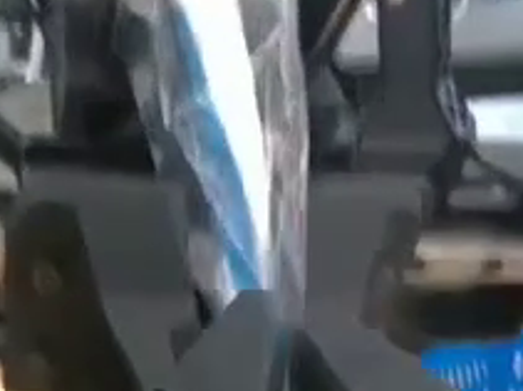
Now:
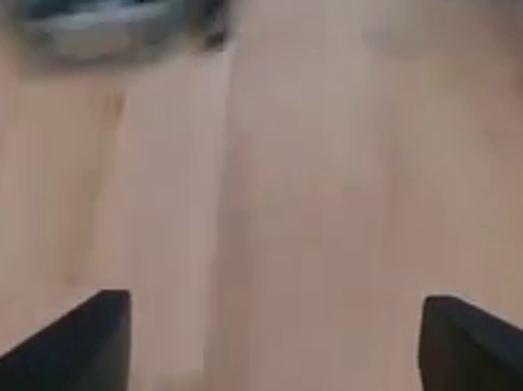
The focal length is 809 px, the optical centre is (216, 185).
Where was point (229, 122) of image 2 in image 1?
out of view
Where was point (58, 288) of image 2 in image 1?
out of view
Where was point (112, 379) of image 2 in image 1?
on the gripper
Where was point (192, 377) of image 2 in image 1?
out of view
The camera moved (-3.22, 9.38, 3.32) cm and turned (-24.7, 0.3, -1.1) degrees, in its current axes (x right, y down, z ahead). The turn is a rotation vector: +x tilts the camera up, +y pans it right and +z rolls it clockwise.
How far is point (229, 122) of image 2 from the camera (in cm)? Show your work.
In image 1: out of view, so can't triangulate
Depth ≈ 34.1 cm
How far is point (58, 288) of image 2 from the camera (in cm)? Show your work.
In image 1: out of view, so can't triangulate
Depth ≈ 28.0 cm
